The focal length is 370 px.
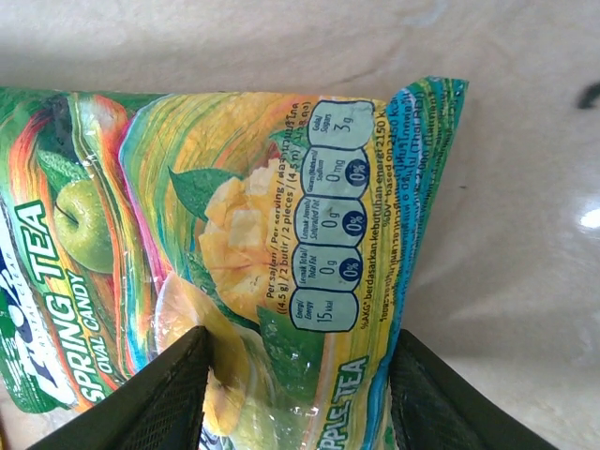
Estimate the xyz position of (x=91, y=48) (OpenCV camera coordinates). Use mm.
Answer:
(-56, -47, 99)

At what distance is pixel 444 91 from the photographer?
63mm

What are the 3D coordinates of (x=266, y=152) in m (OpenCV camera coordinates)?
(-0.006, -0.013, 0.067)

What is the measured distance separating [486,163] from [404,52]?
0.089 feet

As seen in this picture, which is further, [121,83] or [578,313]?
[121,83]

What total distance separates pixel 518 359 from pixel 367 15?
84 millimetres

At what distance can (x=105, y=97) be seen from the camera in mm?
83

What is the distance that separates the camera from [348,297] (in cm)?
6.9

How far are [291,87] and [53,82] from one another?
0.076 m

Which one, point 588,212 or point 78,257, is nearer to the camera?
point 588,212

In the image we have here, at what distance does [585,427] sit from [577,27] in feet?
0.288

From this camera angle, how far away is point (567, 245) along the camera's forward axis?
0.074 m

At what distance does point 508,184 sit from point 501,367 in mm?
47

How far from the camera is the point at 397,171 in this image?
63 millimetres

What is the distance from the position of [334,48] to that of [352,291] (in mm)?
49

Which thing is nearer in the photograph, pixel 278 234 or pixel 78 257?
pixel 278 234

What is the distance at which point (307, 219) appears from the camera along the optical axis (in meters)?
0.066

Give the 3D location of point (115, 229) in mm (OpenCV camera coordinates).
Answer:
(-42, 2, 86)

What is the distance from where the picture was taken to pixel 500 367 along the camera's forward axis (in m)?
0.089

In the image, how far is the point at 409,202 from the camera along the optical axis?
66mm

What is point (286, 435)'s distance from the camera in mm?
84
